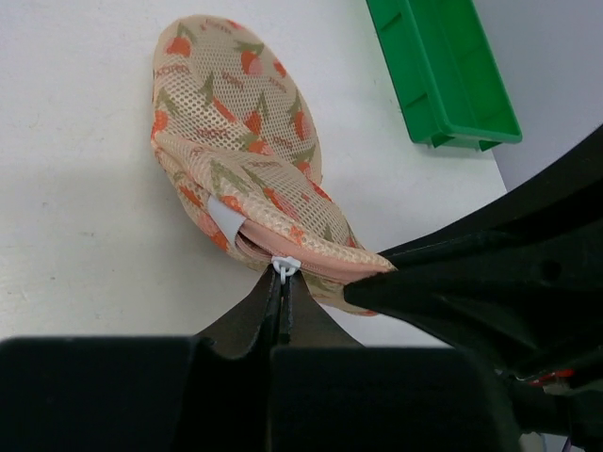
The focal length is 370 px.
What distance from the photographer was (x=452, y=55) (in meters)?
0.675

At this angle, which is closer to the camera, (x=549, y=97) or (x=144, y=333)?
(x=144, y=333)

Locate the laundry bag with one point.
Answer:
(240, 113)

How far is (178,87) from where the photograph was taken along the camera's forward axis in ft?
0.764

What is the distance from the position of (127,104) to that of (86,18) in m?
0.076

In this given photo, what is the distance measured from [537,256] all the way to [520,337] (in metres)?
0.041

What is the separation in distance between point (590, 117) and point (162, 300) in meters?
0.696

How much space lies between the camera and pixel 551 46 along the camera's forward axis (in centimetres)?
61.6

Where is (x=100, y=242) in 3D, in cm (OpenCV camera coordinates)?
(-13.5, 0.9, 24.8)

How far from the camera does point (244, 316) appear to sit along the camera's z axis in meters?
0.092

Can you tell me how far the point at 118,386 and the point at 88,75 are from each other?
0.310m

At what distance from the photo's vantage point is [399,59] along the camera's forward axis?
0.509m

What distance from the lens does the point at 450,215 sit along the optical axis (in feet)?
1.710

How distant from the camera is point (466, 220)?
0.148 m

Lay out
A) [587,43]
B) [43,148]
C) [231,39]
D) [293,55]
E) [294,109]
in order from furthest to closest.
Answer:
1. [587,43]
2. [293,55]
3. [294,109]
4. [231,39]
5. [43,148]

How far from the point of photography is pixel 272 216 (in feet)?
0.451

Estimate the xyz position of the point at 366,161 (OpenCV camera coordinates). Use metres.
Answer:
(0.080, -0.080, 0.442)

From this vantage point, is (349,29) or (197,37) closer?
(197,37)
